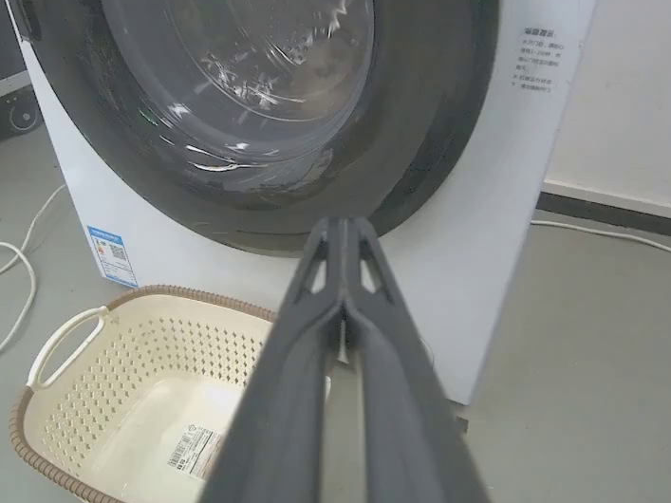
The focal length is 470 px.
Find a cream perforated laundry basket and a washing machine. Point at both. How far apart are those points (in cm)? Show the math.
Cream perforated laundry basket: pixel (121, 420), depth ≈ 59.7 cm
Washing machine: pixel (302, 27), depth ≈ 43.6 cm
Gap across the image ≈ 51.2 cm
Depth gap = 59.7 − 43.6 = 16.1 cm
Straight-line distance = √(gap across the image² + depth gap²) = √(51.2² + 16.1²) = 53.7 cm
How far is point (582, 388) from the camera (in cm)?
65.2
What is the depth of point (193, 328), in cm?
61.4
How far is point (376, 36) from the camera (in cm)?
35.9
